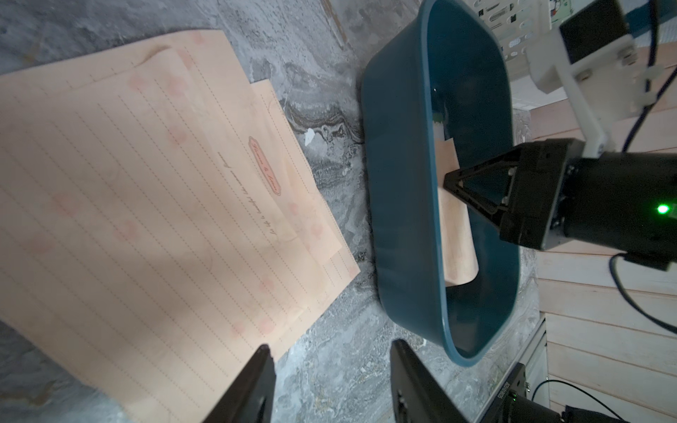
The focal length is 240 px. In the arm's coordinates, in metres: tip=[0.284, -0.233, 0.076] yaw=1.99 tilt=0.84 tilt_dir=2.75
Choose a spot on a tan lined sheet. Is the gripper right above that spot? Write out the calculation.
Tan lined sheet: at (139, 257)
Where the gripper would land: (270, 313)
Offset right in the picture ≈ -0.061 m
Offset up in the picture ≈ 0.034 m
Picture right, in the arm's axes = (cos(yaw), sin(yaw)) = (cos(1.99), sin(1.99)) = (-0.407, 0.913)
Picture up, in the arm's axes = (-sin(yaw), cos(yaw)) = (-0.913, -0.407)
Move = offset right × picture right + offset up × picture up = -0.061 × (-0.407, 0.913) + 0.034 × (-0.913, -0.407) = (-0.006, -0.070) m
New position = tip + move = (0.284, -0.233) + (-0.006, -0.070) = (0.278, -0.303) m
Length of the move = √((-0.006)² + (-0.070)²) = 0.070 m
Lined up (within 0.02 m)? 0.070 ≥ 0.02, so no
